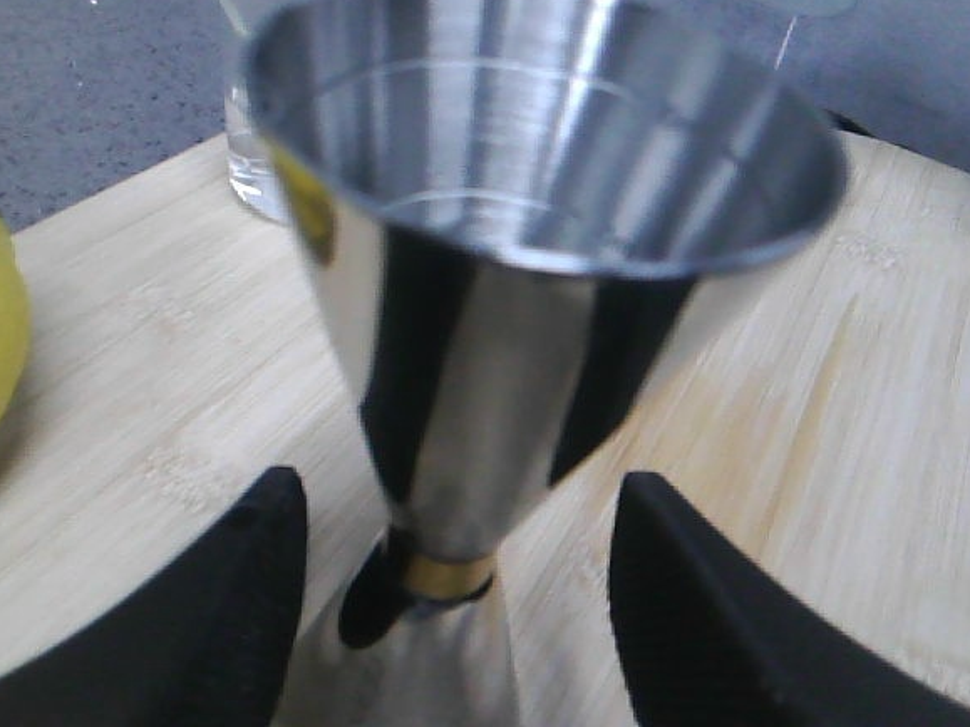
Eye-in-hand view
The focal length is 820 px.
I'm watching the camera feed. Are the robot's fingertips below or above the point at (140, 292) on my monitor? The robot's fingertips appear below the point at (140, 292) in the image.
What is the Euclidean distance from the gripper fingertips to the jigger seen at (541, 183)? The jigger seen at (541, 183) is 5.6 cm away.
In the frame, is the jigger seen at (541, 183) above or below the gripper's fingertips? In the frame, the jigger seen at (541, 183) is above the gripper's fingertips.
